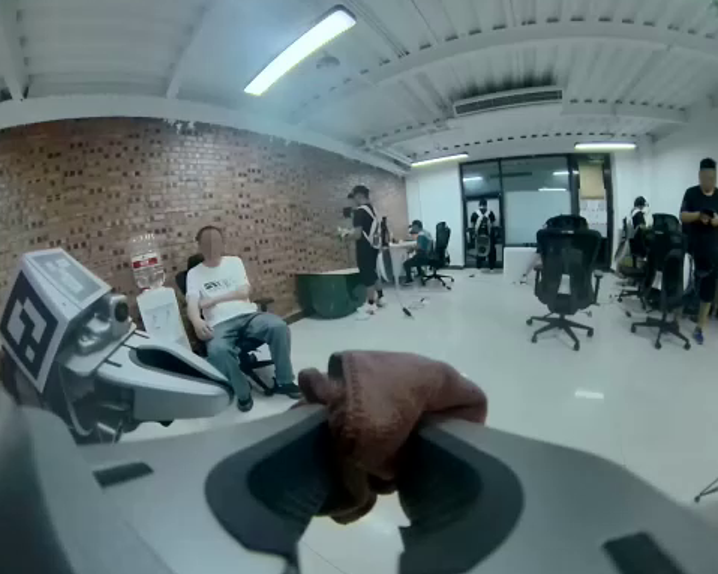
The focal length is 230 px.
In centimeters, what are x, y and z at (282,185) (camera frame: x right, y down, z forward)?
(-99.2, -131.2, 270.8)

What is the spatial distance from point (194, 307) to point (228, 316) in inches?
9.93

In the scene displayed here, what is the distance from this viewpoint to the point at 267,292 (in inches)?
104.93

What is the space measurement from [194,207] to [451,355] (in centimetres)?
277.1

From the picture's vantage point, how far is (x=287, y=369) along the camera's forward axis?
1.436m

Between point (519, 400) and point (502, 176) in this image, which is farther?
point (502, 176)

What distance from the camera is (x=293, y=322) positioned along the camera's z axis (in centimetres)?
295.8

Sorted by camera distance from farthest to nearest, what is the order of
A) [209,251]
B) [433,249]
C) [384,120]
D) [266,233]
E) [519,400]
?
[433,249] → [384,120] → [266,233] → [209,251] → [519,400]

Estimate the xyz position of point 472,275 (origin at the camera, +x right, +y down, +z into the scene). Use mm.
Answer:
(2428, -258, 4491)

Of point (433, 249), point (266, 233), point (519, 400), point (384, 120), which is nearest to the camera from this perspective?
point (519, 400)

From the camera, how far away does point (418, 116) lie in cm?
291.4

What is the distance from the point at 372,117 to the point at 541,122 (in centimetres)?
305.7

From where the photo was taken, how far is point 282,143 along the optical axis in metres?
2.621

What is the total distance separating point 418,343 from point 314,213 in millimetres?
2302

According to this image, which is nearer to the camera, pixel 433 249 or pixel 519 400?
pixel 519 400

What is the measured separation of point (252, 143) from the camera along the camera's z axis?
2.295 m

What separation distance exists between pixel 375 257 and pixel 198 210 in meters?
2.058

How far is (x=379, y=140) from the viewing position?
354.5 centimetres

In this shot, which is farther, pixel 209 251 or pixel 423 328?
pixel 423 328

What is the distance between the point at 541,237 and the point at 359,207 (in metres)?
2.053

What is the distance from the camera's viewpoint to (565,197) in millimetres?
3515

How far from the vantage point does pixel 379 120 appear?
3.083m

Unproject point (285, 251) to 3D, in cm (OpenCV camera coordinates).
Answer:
(-94.8, -46.3, 283.3)
